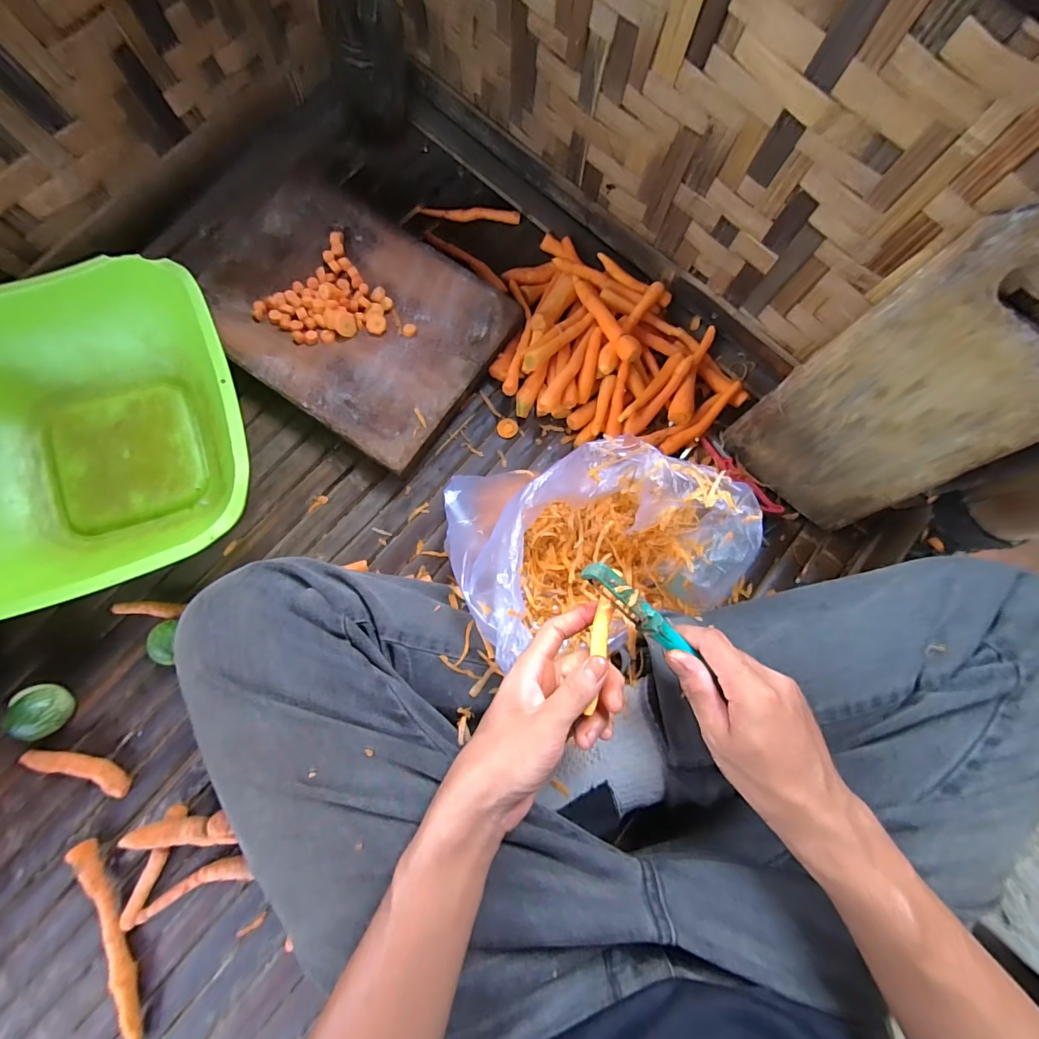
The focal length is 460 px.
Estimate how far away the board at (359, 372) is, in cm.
49.1
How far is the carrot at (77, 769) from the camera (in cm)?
41.0
